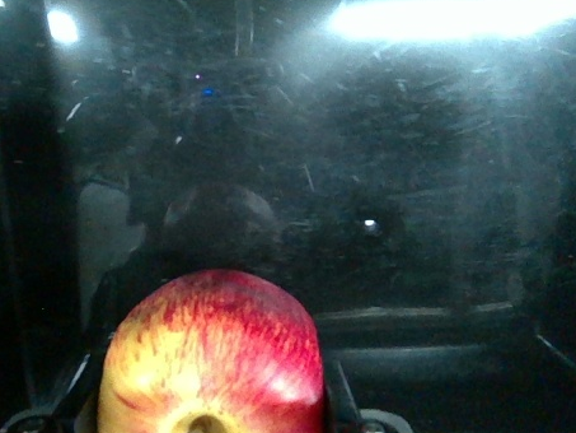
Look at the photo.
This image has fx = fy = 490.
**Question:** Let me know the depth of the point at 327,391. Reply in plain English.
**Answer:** I'd say 138 millimetres.

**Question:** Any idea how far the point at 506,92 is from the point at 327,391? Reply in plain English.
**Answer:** Looks like 137 millimetres.

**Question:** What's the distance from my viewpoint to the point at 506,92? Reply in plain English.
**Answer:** Roughly 200 millimetres from the viewpoint.

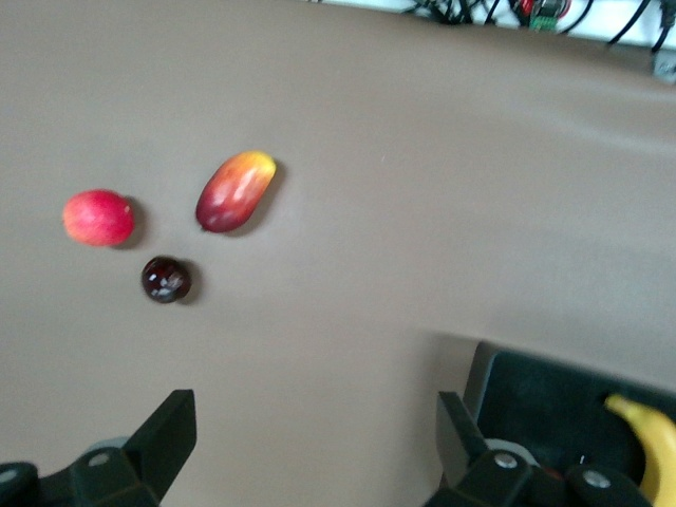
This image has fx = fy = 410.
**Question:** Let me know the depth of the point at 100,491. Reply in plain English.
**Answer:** I'd say 89 millimetres.

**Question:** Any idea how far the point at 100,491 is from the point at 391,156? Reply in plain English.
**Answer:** Looks like 480 millimetres.

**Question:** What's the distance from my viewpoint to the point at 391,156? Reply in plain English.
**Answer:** Roughly 519 millimetres from the viewpoint.

